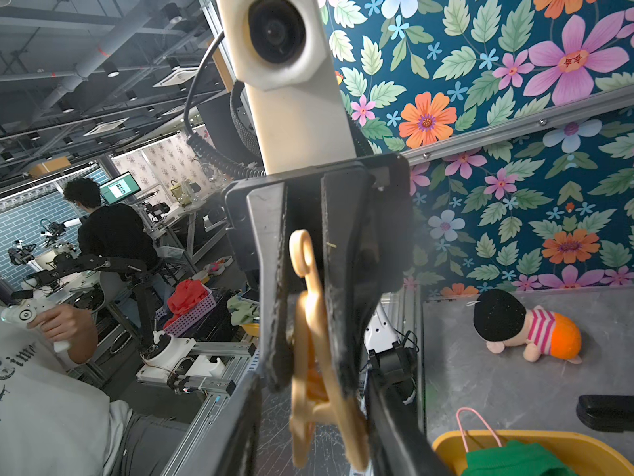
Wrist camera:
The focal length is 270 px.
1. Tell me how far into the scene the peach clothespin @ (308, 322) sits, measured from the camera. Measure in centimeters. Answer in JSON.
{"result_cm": 8.8}
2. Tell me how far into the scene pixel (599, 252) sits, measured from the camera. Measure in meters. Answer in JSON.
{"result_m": 0.658}
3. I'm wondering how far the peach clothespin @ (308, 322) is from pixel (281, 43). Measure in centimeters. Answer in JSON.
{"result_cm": 10.6}
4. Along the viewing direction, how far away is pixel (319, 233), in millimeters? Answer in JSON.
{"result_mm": 122}
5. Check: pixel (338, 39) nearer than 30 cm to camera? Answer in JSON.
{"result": false}
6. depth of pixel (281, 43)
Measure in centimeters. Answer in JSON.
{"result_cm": 11.1}
